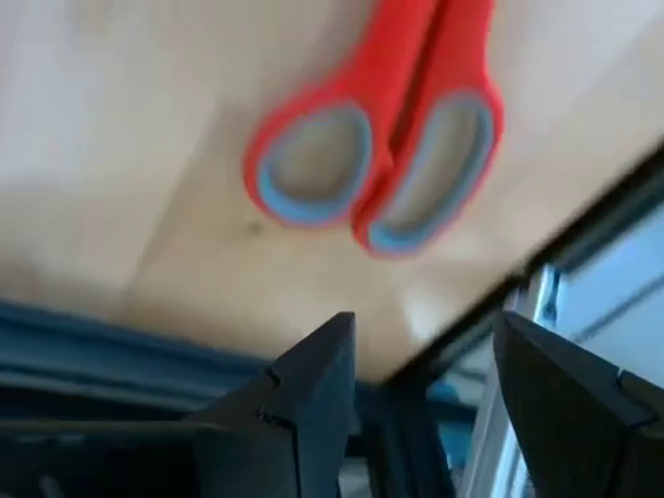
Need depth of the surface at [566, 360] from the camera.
~7 centimetres
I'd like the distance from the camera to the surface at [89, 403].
~19 centimetres
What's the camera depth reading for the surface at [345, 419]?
~9 centimetres
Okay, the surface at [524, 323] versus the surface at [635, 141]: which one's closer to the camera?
the surface at [524, 323]
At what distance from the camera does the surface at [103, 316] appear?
~19 centimetres
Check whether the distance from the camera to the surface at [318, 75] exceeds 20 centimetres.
nope
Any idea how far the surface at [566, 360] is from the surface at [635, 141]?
~13 centimetres
